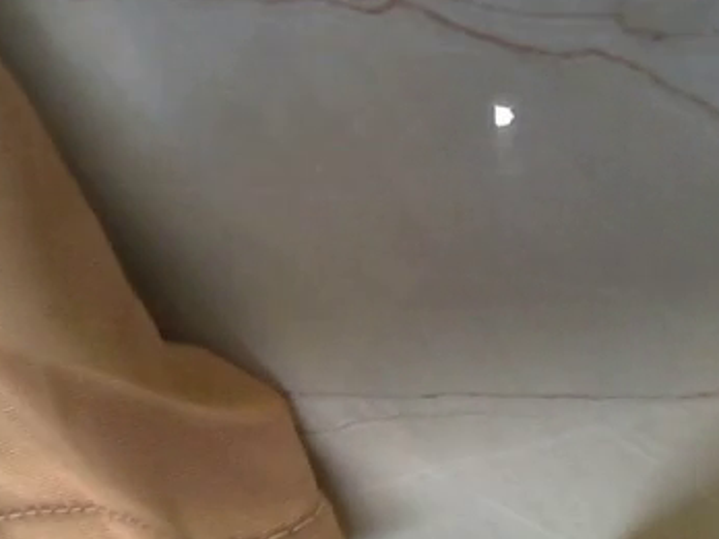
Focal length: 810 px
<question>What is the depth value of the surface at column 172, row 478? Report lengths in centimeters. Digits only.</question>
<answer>8.6</answer>
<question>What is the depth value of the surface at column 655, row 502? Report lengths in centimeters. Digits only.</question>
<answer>8.1</answer>
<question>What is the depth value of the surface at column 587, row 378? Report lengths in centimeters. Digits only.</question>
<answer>7.2</answer>
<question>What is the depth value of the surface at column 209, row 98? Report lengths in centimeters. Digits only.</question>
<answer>6.4</answer>
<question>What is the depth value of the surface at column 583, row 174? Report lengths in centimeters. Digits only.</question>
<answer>5.8</answer>
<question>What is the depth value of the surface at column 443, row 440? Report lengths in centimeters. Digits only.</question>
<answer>8.4</answer>
